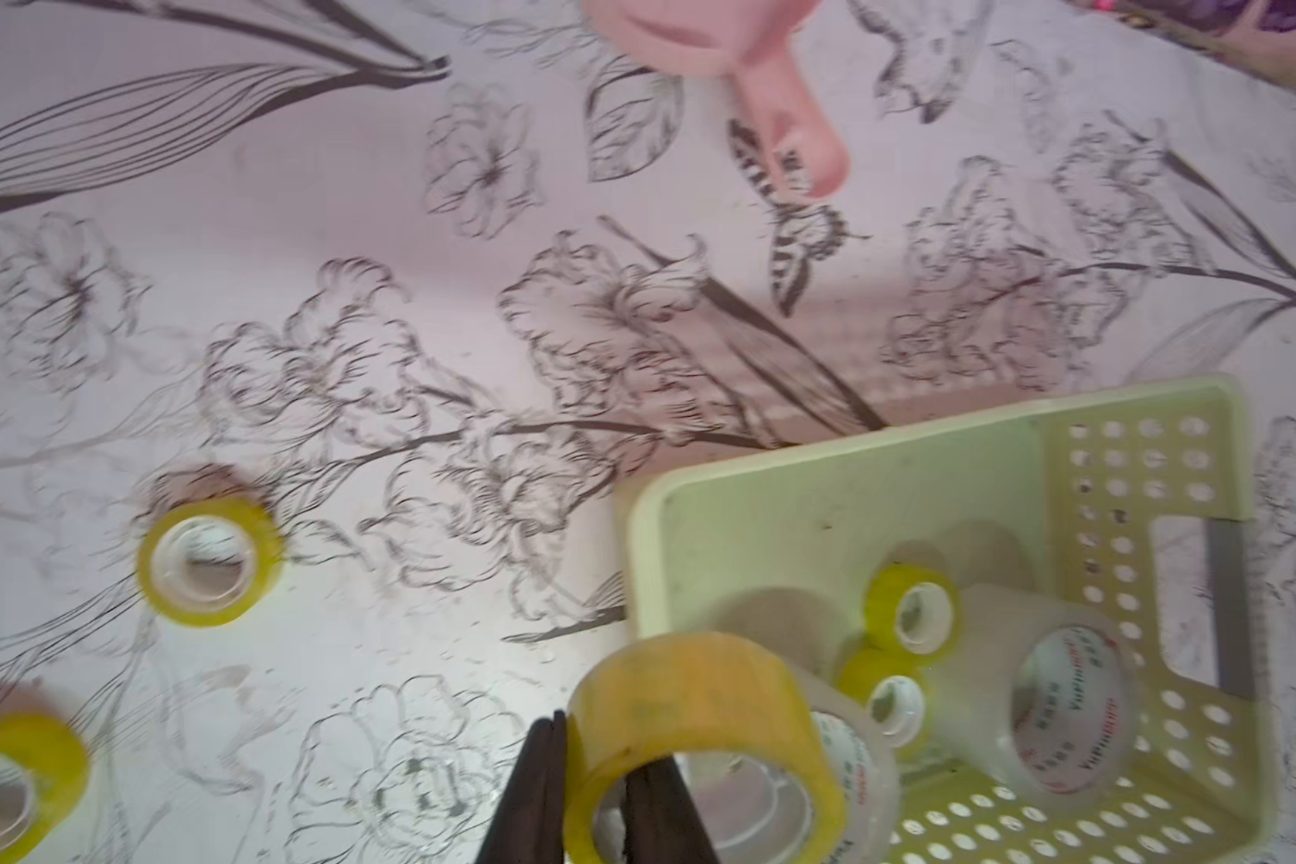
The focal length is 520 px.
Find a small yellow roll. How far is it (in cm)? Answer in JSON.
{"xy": [878, 681], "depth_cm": 27.1}
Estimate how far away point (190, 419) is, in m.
0.215
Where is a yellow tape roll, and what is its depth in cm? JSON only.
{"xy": [213, 549], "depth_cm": 21.8}
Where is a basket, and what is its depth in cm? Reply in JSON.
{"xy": [1033, 488], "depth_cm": 31.0}
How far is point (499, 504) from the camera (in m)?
0.243
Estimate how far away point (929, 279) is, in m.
0.291
